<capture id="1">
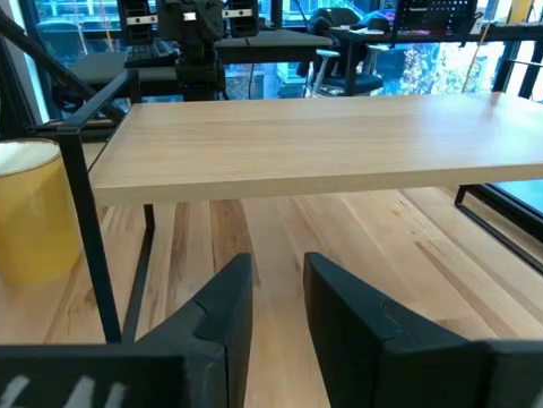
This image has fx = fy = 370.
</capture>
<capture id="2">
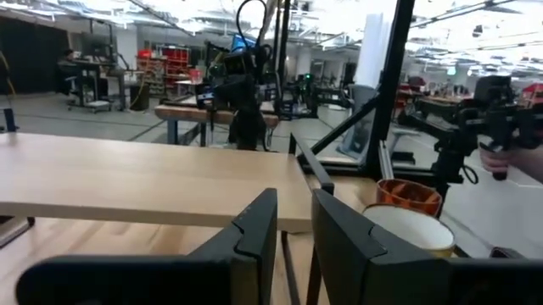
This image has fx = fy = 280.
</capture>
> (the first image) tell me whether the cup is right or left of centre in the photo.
Left
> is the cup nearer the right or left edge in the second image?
Right
